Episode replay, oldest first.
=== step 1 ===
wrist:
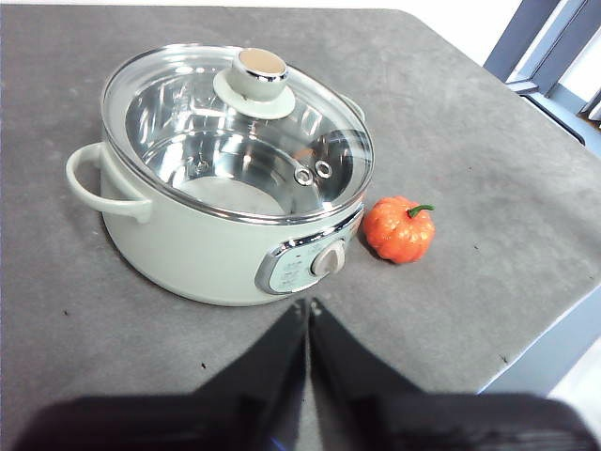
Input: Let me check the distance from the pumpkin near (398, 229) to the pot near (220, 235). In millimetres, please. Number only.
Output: 236
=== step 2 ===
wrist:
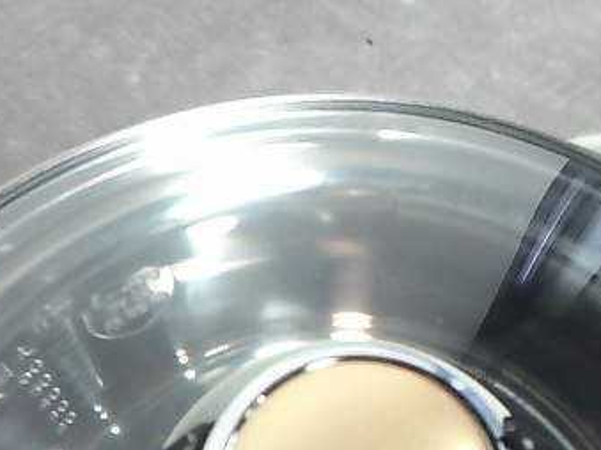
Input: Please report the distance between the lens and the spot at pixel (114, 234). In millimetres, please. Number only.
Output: 217
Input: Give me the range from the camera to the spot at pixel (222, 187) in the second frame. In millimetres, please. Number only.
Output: 224
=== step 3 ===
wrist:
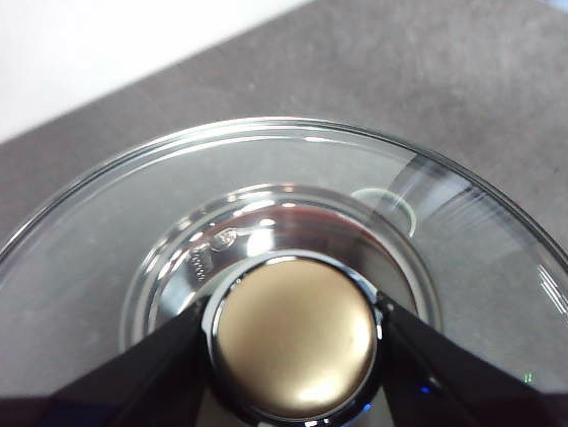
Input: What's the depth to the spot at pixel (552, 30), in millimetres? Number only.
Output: 807
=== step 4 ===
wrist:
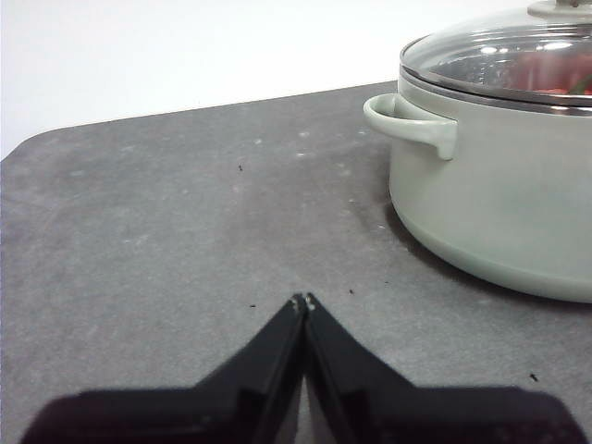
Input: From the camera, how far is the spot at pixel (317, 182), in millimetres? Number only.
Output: 456
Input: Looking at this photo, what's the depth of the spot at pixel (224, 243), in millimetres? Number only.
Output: 372
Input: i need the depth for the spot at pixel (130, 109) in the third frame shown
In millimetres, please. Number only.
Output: 712
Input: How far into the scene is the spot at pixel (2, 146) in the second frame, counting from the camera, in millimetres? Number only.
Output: 395
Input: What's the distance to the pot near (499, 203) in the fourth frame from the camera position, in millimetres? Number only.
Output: 242
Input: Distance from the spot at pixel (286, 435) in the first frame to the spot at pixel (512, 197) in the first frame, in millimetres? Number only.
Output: 682
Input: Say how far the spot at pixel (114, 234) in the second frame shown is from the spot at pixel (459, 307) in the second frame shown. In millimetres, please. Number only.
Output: 96
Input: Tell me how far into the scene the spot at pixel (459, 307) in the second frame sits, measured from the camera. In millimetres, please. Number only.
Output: 224
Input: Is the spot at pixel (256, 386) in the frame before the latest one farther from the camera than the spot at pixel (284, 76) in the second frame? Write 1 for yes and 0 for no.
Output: 0
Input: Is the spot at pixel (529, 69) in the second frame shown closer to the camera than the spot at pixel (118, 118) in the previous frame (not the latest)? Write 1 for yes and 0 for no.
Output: 1
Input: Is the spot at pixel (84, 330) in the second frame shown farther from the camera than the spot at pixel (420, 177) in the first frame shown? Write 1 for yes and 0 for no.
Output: 0
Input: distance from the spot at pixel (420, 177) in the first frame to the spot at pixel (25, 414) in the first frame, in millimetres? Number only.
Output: 549
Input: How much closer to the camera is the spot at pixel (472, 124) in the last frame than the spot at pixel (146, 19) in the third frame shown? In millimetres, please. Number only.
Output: 454
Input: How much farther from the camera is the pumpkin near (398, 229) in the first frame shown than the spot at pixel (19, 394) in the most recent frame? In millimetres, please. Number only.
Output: 223
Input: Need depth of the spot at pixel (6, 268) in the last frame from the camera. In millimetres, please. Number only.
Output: 371
